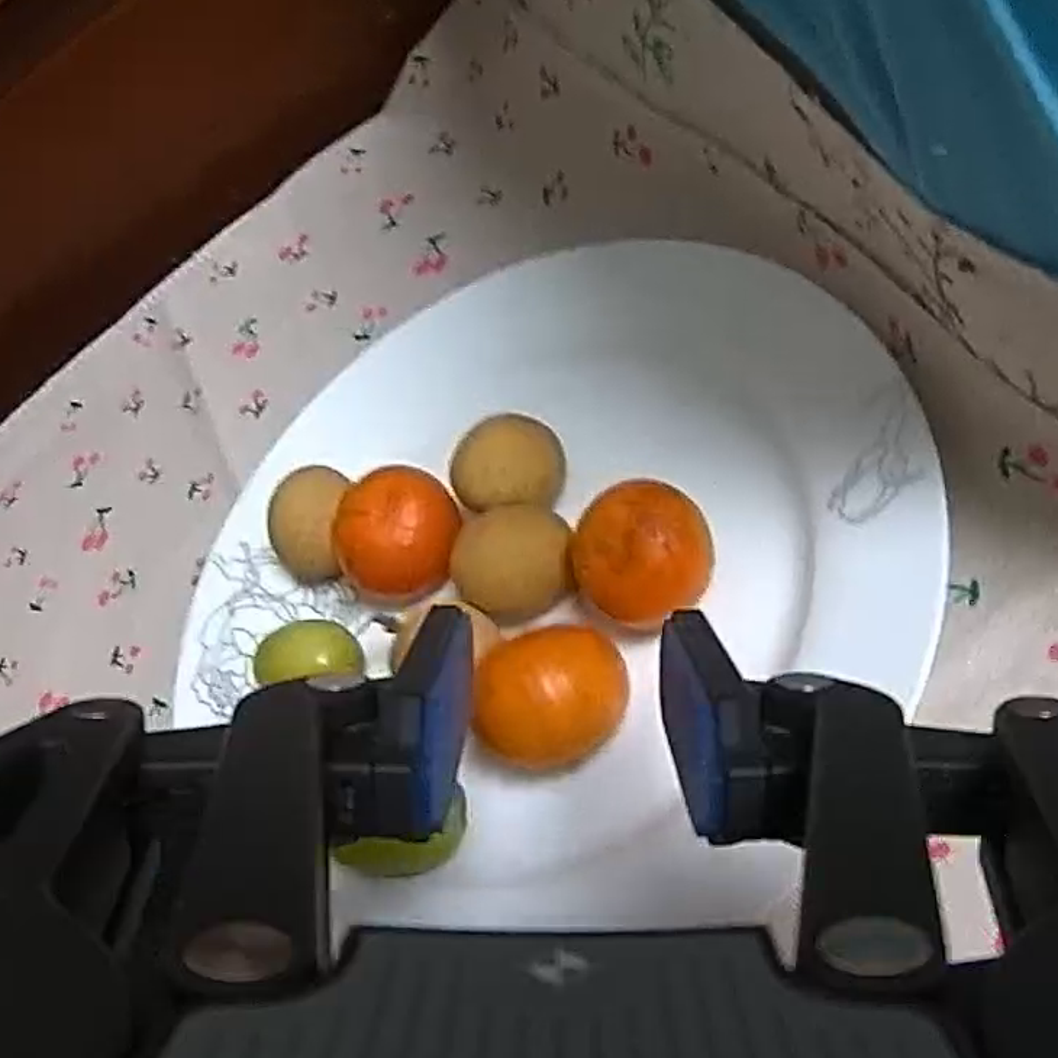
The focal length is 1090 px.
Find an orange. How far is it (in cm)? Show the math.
Pixel: (638, 547)
Endpoints: (577, 586), (704, 518)
Size in pixels = √((704 - 577)² + (586 - 518)²) = 144 px
True size ≈ 3.0 cm
Distance from the camera = focal length · true size / size in pixels = 1090 · 3.0 / 144 = 22.7 cm
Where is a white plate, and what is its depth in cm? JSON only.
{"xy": [702, 370], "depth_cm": 26.7}
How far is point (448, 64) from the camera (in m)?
0.39
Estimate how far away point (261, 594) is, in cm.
28.9
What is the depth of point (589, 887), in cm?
19.9
